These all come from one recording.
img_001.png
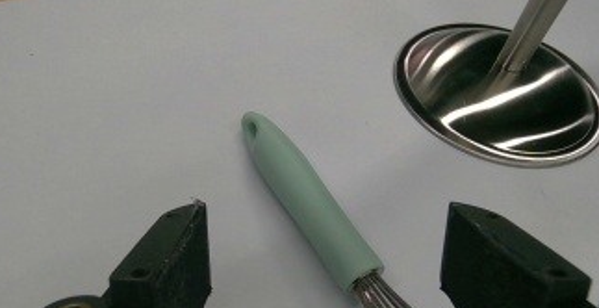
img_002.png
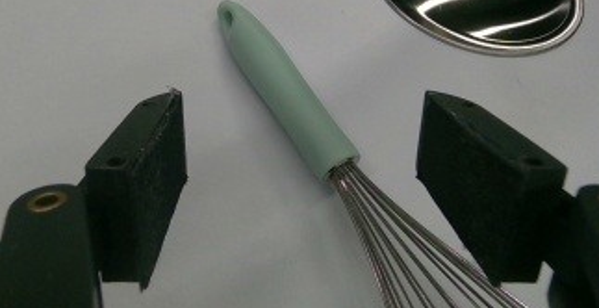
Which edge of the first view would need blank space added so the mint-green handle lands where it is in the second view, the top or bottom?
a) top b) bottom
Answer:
b
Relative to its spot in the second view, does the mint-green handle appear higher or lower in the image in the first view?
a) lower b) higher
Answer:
a
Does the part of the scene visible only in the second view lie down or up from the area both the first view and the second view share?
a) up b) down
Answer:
b
